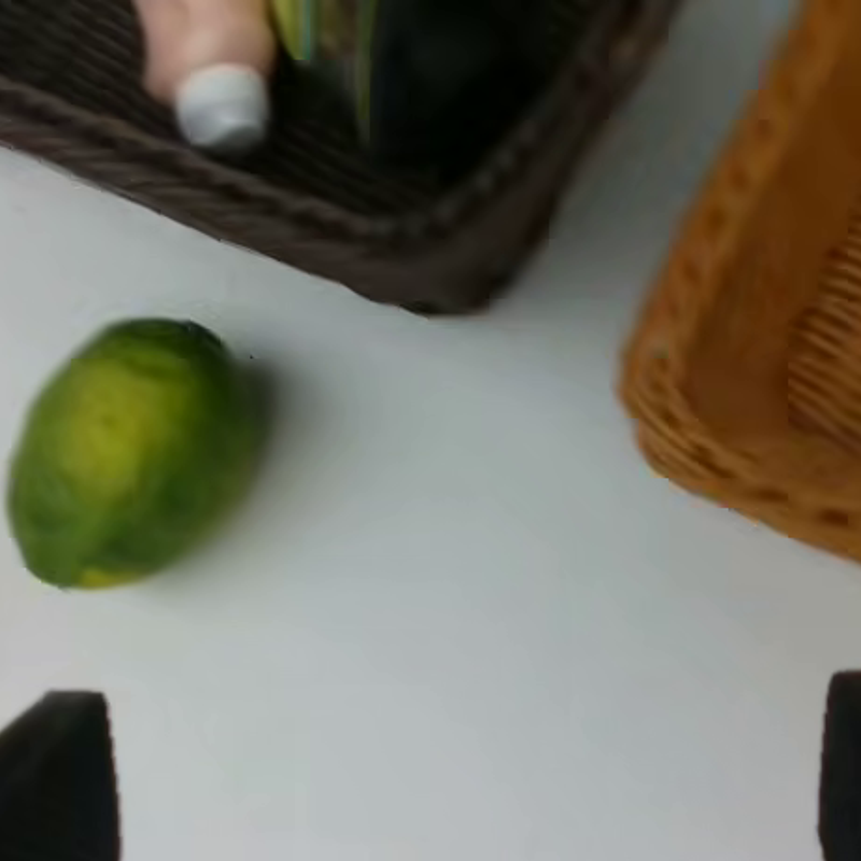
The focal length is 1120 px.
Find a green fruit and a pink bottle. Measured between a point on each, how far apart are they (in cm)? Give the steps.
Green fruit: pixel (137, 449), depth ≈ 30.5 cm
Pink bottle: pixel (211, 47), depth ≈ 36.3 cm
Offset across the image ≈ 12.9 cm
Depth offset = 36.3 - 30.5 = 5.8 cm
Distance = √(offset across the image² + depth offset²) = √(12.9² + 5.8²) = 14.1 cm
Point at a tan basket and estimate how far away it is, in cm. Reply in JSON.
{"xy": [826, 365], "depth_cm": 32.2}
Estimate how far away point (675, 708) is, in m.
0.318
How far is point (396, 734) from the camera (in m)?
0.331
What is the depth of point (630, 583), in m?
0.329
